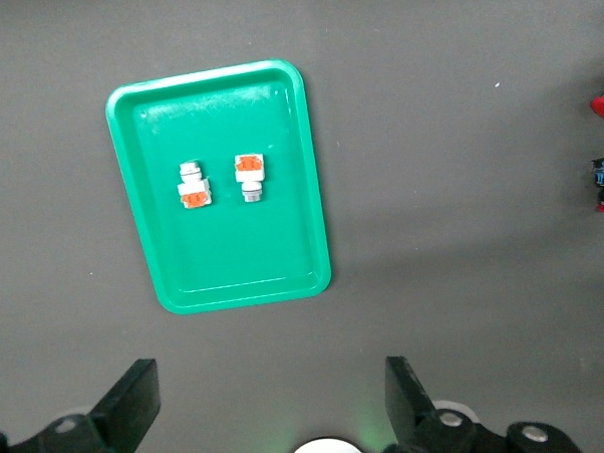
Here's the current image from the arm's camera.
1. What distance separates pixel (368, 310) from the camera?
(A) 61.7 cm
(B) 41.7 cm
A
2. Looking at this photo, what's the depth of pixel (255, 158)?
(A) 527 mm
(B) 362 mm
A
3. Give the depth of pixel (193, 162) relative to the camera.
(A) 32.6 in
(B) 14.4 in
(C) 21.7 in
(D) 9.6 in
C
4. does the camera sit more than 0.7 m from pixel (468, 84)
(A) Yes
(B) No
B
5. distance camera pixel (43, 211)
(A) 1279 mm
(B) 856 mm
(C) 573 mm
C
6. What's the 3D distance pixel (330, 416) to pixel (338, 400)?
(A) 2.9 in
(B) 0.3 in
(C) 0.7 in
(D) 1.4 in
D
